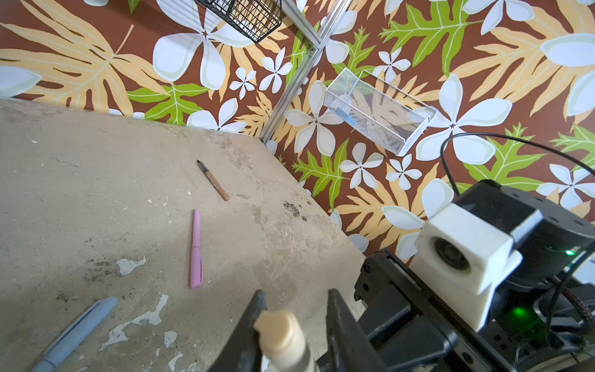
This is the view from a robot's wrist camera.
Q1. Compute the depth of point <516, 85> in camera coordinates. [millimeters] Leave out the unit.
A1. 498

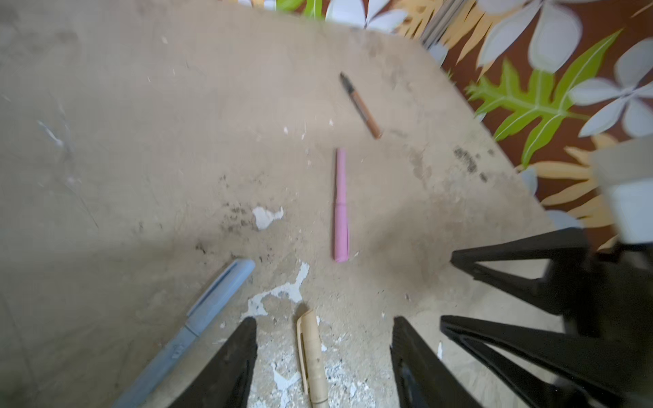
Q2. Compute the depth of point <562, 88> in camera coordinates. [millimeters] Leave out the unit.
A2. 460

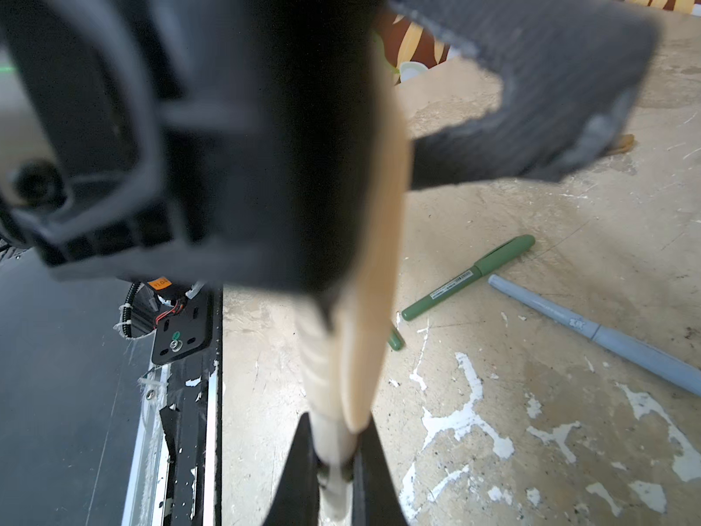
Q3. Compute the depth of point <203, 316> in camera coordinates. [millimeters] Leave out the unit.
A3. 341

